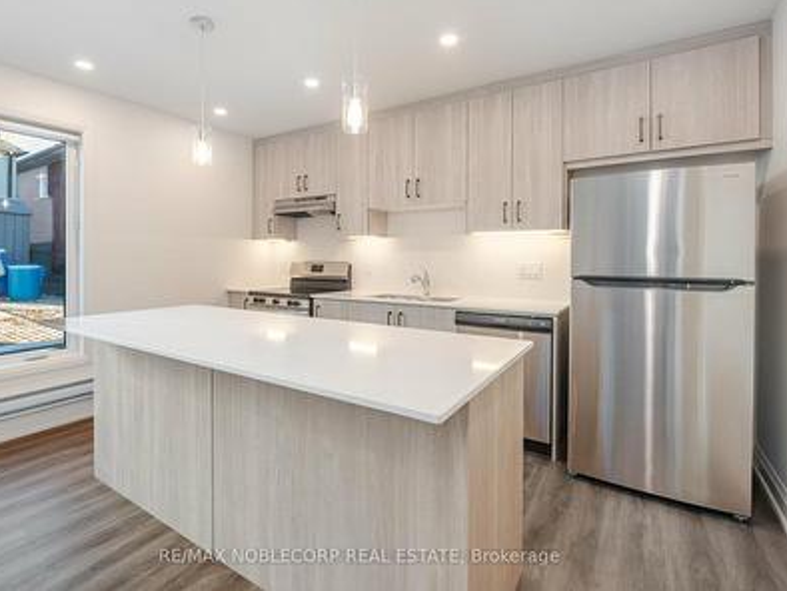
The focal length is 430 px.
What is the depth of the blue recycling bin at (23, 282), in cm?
328.1
